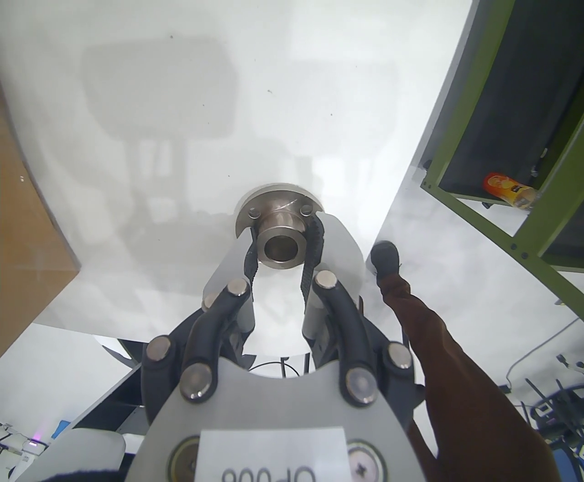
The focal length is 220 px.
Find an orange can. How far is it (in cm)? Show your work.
Location: (508, 187)
Opposite edges: (504, 201), (514, 179)
Apparent span = √((514 − 504)² + (201 − 179)²) = 24 px
True span ≈ 6.8 cm
Depth = focal length × true span ÷ apparent span = 220 × 6.8 ÷ 24 = 62.3 cm
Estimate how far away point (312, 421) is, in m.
0.051
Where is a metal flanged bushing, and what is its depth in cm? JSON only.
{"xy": [278, 215], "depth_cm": 12.0}
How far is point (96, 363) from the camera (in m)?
1.178
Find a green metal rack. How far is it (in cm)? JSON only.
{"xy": [502, 136], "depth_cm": 56.9}
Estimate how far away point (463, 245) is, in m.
0.928
